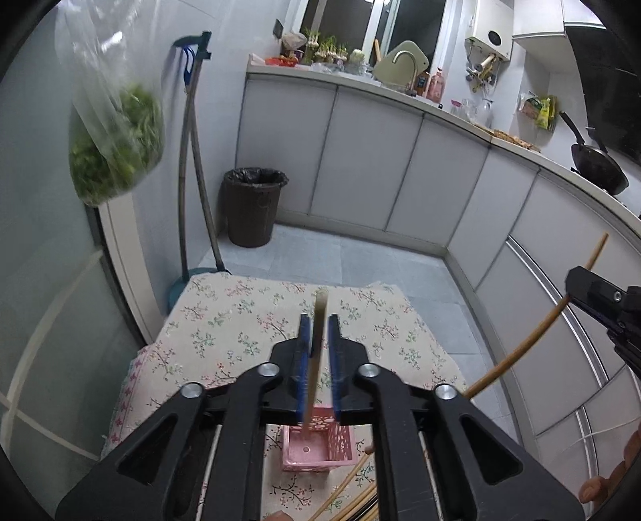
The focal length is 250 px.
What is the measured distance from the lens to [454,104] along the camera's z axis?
124.3 cm

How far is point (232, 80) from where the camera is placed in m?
0.726

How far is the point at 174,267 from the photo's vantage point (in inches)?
27.65

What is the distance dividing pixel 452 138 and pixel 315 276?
0.932m

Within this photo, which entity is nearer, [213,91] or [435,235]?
[213,91]

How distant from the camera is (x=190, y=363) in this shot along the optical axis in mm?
341

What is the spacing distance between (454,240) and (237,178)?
1.182 m

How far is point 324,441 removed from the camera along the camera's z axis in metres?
0.292

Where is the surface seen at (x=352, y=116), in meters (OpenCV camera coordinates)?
(0.141, -0.641, 0.947)

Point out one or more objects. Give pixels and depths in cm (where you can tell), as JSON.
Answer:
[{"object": "pink basket", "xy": [320, 449], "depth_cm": 28.1}, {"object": "wok", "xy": [598, 168]}, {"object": "pale chopstick", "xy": [316, 352]}, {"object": "counter", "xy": [440, 112], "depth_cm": 88.5}, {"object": "floral tablecloth", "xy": [224, 321], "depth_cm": 42.3}]

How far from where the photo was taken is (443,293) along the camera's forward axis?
1114 mm

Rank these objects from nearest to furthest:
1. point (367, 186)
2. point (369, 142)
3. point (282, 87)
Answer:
point (282, 87), point (369, 142), point (367, 186)

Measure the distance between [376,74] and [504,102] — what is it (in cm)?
91.6

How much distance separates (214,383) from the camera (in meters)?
0.328

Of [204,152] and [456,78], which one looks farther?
[456,78]

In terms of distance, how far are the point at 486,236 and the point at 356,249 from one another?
2.187 ft

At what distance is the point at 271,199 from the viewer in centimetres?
97.5

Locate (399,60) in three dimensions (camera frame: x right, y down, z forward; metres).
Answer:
(0.444, -1.138, 0.995)
